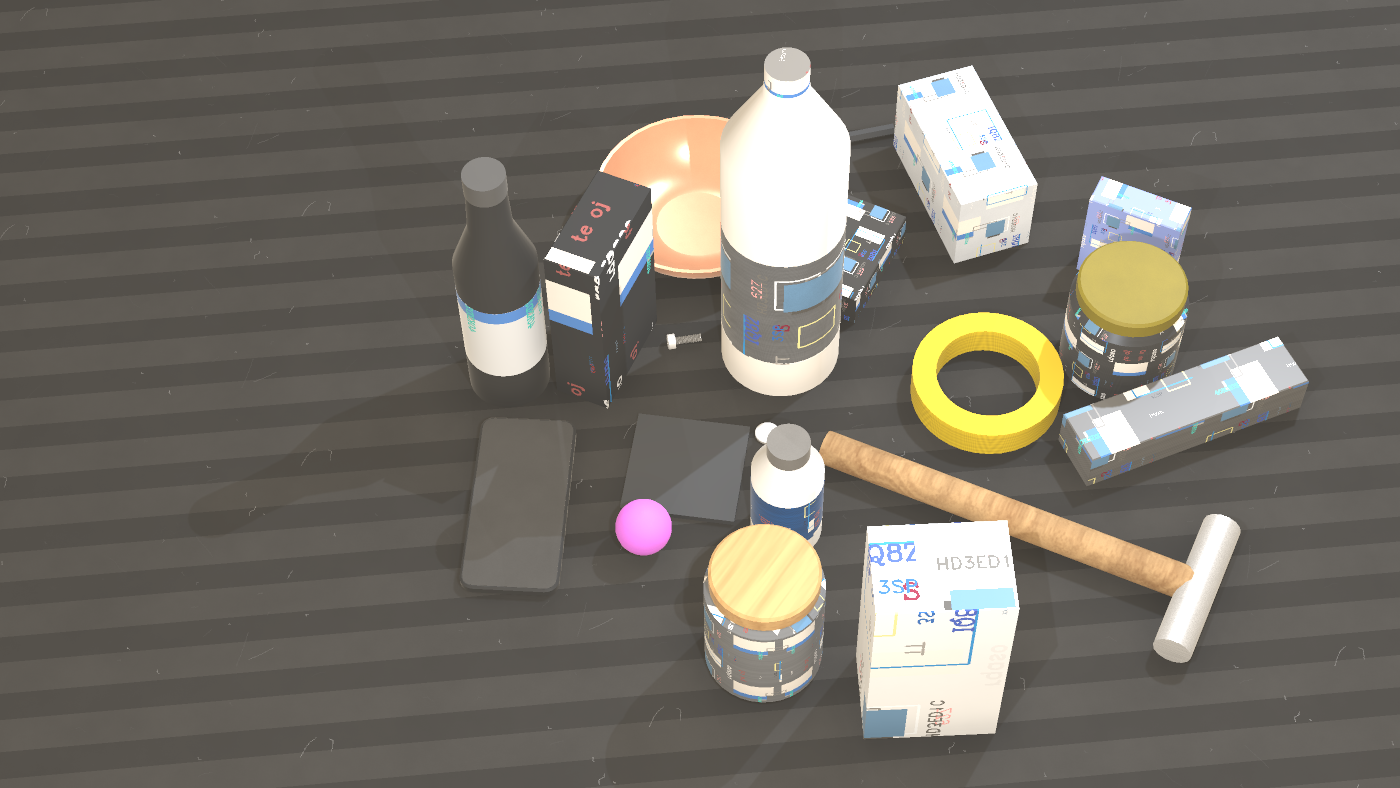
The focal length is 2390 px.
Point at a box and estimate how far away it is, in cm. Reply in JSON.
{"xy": [601, 288], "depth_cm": 165.3}
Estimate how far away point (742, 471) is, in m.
1.73
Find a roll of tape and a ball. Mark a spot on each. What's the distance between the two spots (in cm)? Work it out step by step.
Roll of tape: at (977, 426), depth: about 172.5 cm
Ball: at (643, 527), depth: about 166.5 cm
Gap in the image plane: about 24.9 cm
Depth gap = 172.5 - 166.5 = 6.0 cm
Straight-line distance = sqrt(gap in the image plane^2 + depth gap^2) = sqrt(24.9^2 + 6.0^2) = 25.6 cm
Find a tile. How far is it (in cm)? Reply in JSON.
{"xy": [687, 467], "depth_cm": 173.1}
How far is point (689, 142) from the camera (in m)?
1.88
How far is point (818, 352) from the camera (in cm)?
174.2
